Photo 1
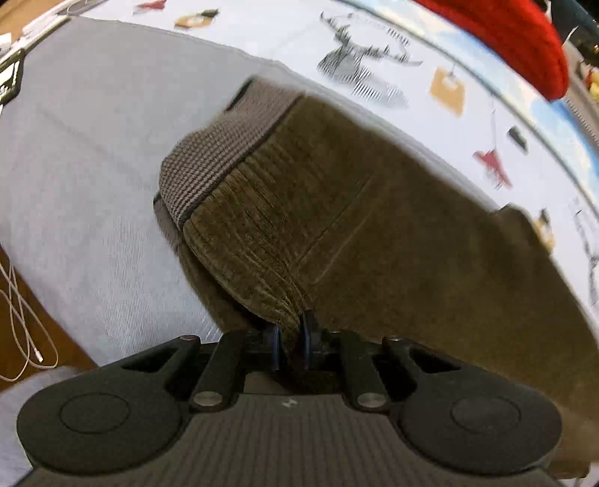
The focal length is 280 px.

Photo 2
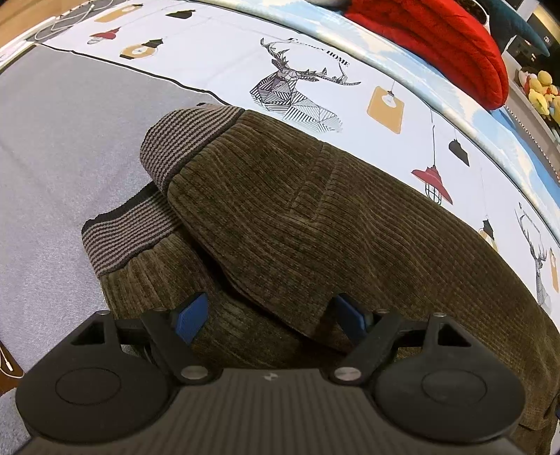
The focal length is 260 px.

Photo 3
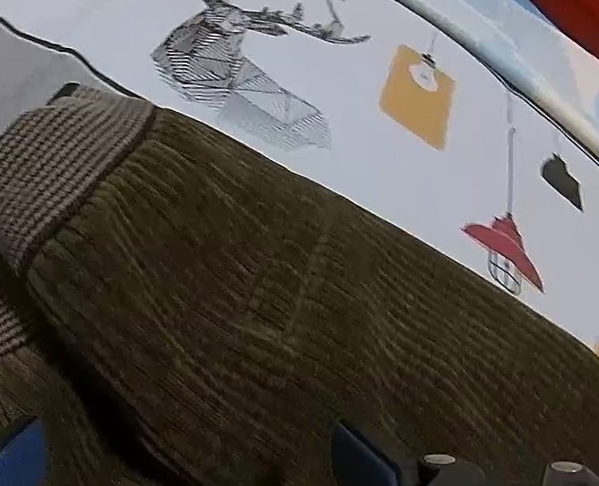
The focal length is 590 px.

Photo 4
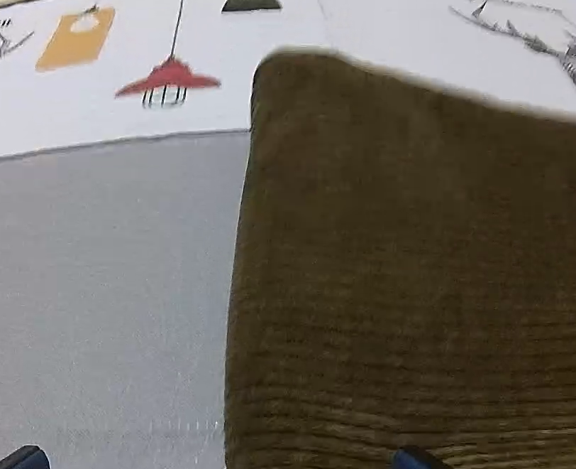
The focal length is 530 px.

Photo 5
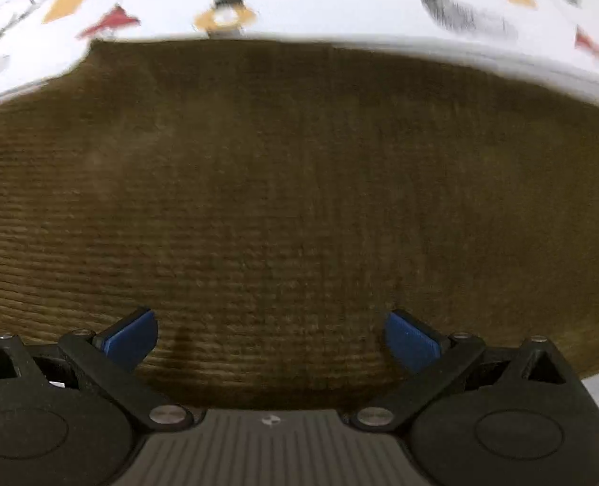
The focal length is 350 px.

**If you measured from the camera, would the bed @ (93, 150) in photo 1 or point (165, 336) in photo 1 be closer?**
point (165, 336) in photo 1

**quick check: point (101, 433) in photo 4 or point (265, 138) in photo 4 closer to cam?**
point (101, 433) in photo 4

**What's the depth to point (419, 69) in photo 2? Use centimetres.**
50.9 cm

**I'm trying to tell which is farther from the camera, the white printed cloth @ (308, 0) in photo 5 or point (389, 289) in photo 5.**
the white printed cloth @ (308, 0) in photo 5

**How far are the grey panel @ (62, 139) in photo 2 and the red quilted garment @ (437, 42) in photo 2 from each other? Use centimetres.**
86.3 cm

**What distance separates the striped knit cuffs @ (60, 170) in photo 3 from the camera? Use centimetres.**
19.1 cm

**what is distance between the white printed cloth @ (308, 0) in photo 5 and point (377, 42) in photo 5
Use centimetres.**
9.1 cm

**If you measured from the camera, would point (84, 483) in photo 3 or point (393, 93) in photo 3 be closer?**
point (84, 483) in photo 3

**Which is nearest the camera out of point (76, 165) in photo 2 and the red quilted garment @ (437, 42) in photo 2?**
point (76, 165) in photo 2

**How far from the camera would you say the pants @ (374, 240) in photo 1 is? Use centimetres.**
19.4 cm

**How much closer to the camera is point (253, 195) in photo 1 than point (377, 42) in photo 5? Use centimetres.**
10.7 cm

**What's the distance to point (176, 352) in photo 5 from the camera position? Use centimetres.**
17.7 cm

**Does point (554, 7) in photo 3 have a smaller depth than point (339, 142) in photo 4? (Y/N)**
N

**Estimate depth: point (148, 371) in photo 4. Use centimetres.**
22.7 cm

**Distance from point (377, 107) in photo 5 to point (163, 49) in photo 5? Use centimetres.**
16.8 cm

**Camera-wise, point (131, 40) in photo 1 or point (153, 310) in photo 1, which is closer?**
point (153, 310) in photo 1

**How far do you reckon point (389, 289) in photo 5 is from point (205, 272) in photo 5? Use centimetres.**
10.4 cm

